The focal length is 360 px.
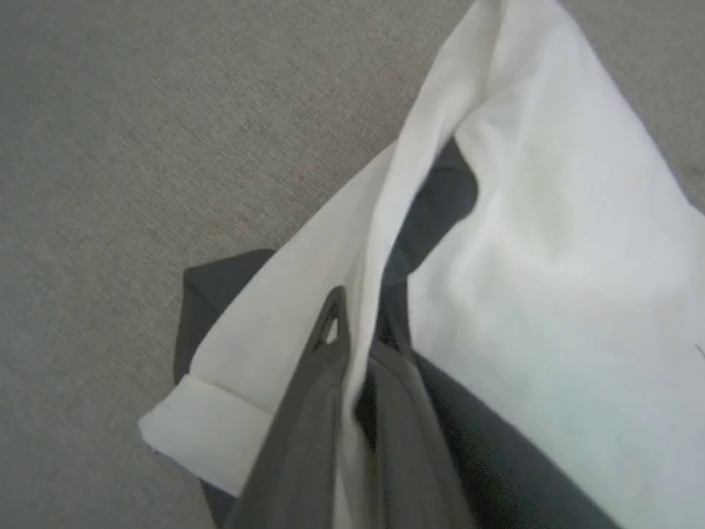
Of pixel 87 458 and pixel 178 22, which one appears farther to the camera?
pixel 178 22

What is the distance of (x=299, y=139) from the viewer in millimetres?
160

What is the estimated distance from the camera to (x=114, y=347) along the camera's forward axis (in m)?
0.139

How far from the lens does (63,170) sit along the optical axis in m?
0.152

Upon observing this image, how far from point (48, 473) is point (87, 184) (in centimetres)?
11.8

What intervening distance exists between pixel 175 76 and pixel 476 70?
0.431 ft

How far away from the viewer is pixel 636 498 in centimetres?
13.5

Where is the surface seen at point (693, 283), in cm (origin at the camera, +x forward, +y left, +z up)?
(15.1, -14.3, -0.8)

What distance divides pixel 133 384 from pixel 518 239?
15.7cm

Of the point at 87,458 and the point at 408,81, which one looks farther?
the point at 408,81

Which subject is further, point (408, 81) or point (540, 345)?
point (408, 81)

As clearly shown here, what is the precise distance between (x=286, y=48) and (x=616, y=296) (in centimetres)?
18.0

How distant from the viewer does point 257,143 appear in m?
0.158

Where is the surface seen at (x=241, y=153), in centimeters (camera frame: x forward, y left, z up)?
(15.6, 4.8, 4.8)

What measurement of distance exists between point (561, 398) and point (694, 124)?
16.4 cm

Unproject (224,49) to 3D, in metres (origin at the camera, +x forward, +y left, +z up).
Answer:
(0.168, 0.061, 0.102)

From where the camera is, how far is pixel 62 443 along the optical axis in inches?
5.31

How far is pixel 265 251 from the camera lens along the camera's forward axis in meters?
0.148

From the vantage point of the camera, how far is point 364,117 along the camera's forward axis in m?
0.165

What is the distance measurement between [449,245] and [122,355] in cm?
13.2

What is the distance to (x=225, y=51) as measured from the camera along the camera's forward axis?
16.8 centimetres
